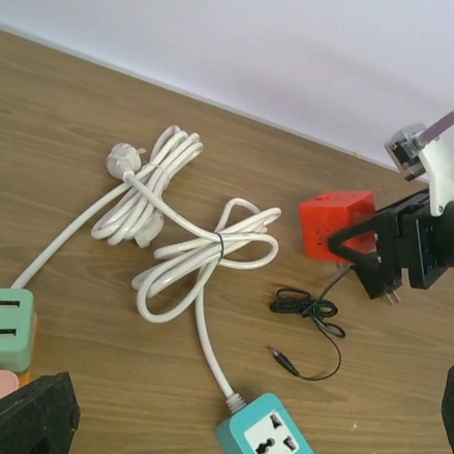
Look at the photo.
[request] The teal power strip at (276,447) won't move. To reach it, does the cube at (332,222) go up or down in the image?
[reply] down
[request] Which way must the cube at (332,222) move, left or right in the image, to line up with the gripper?
[reply] left
[request] Can you confirm whether the teal power strip at (276,447) is to the right of the gripper? (yes/no)
[reply] Yes
